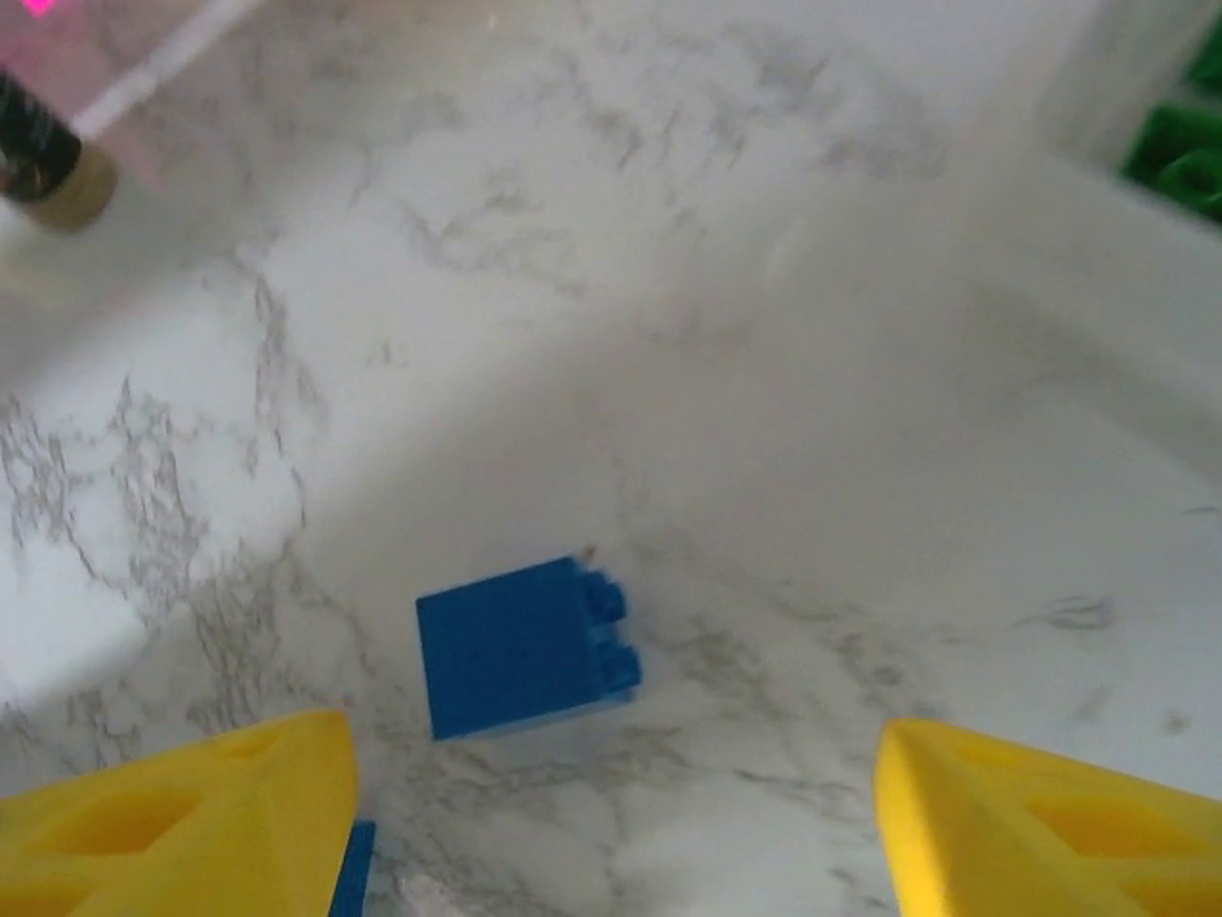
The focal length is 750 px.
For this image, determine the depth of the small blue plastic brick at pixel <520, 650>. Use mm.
Depth: 161 mm.
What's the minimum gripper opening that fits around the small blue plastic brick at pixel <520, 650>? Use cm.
The small blue plastic brick at pixel <520, 650>: about 4.5 cm.
